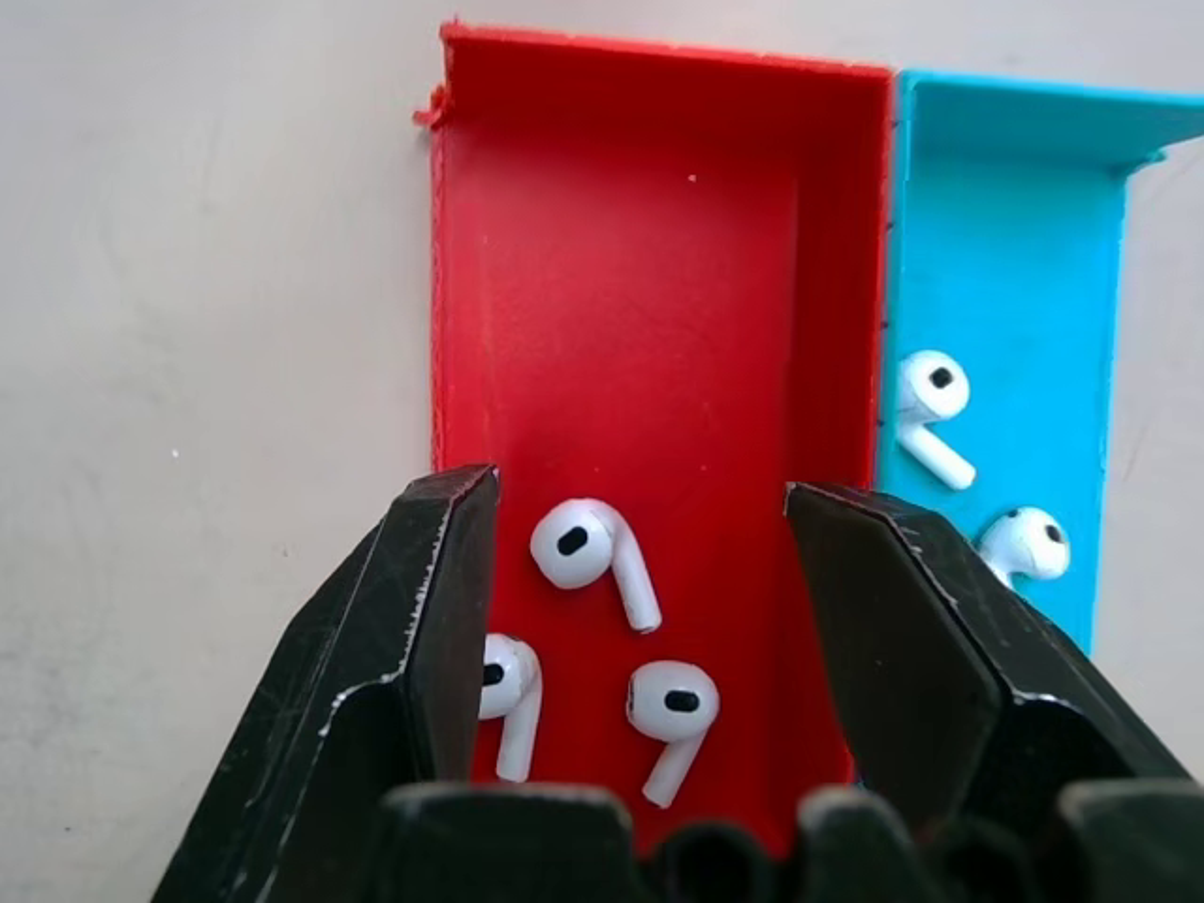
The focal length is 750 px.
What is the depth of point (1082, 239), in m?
0.159
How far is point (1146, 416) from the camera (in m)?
0.164
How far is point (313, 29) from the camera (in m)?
0.135
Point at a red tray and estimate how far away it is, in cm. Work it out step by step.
Position in the image: (663, 215)
Edge pixels: (435, 432), (871, 450)
Size in the image = √((871 − 435)² + (450 − 432)²) = 436 px
Physical size ≈ 8.0 cm
Depth = focal length × physical size / size in the image = 750 × 8.0 / 436 = 13.8 cm
